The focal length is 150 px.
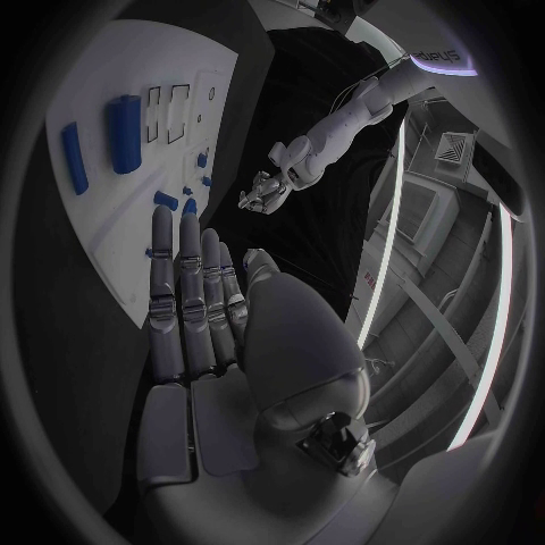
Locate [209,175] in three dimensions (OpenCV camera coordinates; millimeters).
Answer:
(-182, -241, 416)

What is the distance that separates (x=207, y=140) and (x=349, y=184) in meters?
1.08

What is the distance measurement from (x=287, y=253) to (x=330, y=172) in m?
0.57

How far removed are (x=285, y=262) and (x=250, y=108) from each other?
734 mm

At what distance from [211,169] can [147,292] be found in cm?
33.6

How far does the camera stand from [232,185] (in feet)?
2.73

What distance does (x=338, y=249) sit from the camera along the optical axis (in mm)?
1037

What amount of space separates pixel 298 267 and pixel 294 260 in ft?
0.15

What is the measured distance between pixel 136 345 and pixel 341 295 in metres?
1.20

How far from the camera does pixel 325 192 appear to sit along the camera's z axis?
0.96 m

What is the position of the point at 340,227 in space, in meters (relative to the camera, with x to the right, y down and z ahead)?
(0.519, -0.262, 1.021)

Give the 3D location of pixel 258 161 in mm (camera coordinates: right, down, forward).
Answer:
(-60, -523, 810)

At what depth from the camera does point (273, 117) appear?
0.73 metres

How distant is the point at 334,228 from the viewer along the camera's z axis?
1010mm

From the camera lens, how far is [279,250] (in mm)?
968

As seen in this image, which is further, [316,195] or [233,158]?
[316,195]

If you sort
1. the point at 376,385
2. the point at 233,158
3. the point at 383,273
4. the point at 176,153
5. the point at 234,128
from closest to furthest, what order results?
the point at 176,153
the point at 234,128
the point at 233,158
the point at 383,273
the point at 376,385

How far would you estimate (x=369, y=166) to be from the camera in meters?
1.04

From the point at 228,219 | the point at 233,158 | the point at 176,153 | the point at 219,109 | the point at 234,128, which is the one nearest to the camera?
the point at 176,153

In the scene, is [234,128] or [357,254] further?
[357,254]

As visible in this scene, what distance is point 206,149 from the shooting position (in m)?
0.31

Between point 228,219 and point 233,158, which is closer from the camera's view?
point 233,158

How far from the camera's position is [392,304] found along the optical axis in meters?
2.14
